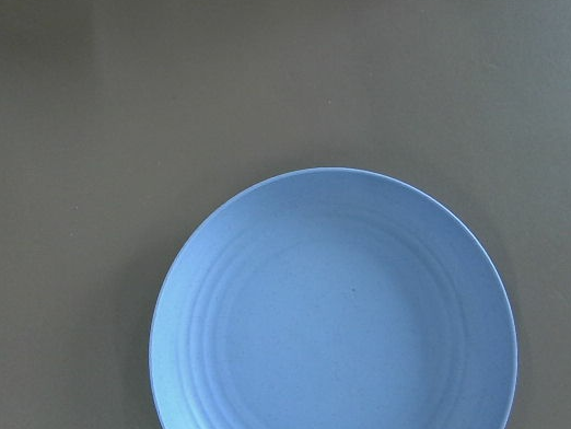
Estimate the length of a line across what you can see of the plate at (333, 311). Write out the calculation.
Physical span: about 22.0 cm
Edge pixels: (155, 308), (510, 308)
Span in the image = 510 - 155 = 355 px
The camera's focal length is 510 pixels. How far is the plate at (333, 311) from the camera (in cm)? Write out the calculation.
Distance from the camera = focal length * physical span / span in the image = 510 * 22.0 / 355 = 31.6 cm
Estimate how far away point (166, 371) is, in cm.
31.3
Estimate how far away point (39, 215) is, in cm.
34.2
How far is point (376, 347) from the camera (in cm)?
33.1
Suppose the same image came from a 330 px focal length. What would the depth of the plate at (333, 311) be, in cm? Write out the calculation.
Distance from the camera = focal length * physical span / span in the image = 330 * 22.0 / 355 = 20.5 cm
